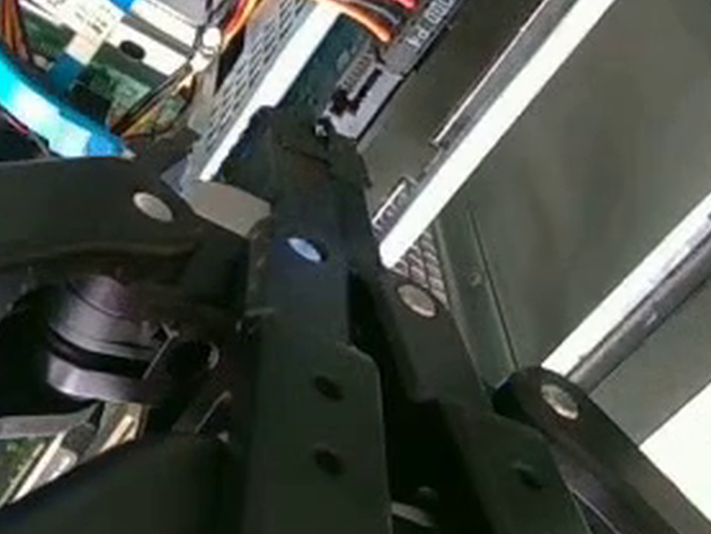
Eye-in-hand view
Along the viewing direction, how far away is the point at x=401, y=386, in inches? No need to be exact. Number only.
4
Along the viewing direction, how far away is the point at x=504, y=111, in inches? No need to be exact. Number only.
8
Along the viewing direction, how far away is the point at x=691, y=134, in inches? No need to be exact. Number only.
10
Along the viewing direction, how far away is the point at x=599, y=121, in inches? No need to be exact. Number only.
11
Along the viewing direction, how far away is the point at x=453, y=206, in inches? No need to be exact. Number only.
14
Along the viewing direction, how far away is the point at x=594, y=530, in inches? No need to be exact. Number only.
4
